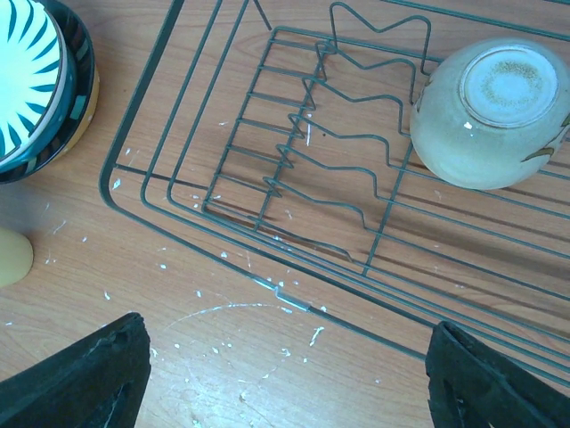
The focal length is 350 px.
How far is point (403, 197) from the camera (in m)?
0.314
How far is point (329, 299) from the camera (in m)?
0.317
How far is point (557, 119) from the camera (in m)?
0.222
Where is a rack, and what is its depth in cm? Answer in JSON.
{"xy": [361, 240], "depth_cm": 31.7}
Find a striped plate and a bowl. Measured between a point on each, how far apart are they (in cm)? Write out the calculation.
Striped plate: pixel (30, 37), depth: about 36.9 cm
Bowl: pixel (490, 118), depth: about 22.7 cm
Gap in the image plane: about 42.5 cm
Depth gap = 36.9 - 22.7 = 14.2 cm
Distance = sqrt(gap in the image plane^2 + depth gap^2) = sqrt(42.5^2 + 14.2^2) = 44.8 cm
